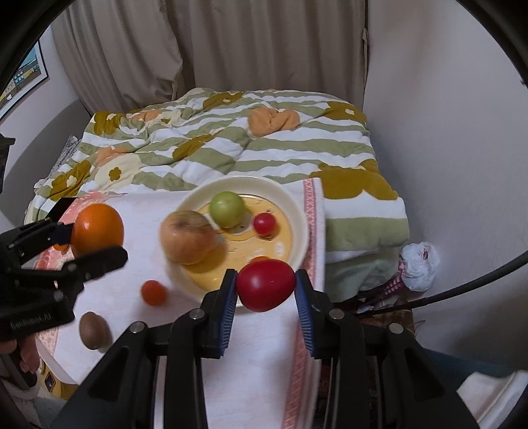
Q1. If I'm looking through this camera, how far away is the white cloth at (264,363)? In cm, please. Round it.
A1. 19 cm.

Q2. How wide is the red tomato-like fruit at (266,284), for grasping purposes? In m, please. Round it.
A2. 0.03 m.

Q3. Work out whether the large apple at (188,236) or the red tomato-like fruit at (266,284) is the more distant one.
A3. The large apple.

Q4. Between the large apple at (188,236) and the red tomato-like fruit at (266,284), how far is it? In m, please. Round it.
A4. 0.14 m.

